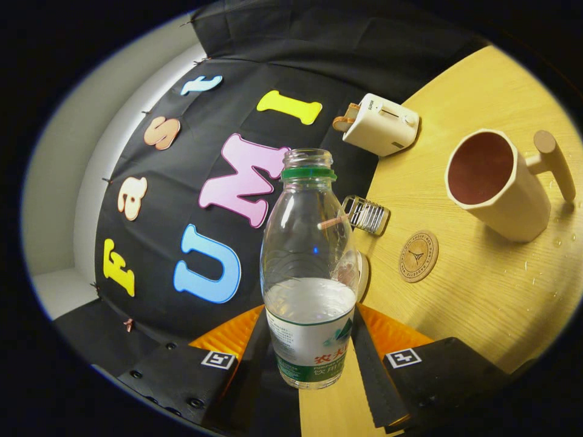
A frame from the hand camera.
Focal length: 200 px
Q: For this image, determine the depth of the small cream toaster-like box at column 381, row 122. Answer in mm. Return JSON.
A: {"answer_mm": 380}
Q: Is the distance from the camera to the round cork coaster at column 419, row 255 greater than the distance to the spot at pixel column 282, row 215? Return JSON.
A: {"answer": true}
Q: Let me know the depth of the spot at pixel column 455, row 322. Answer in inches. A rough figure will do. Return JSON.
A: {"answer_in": 5}
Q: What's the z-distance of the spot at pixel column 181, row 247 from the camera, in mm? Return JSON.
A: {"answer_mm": 708}
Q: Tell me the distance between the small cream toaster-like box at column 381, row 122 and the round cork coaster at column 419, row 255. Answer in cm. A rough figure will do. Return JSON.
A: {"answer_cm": 35}
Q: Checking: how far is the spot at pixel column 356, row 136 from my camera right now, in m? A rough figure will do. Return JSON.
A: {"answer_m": 0.47}
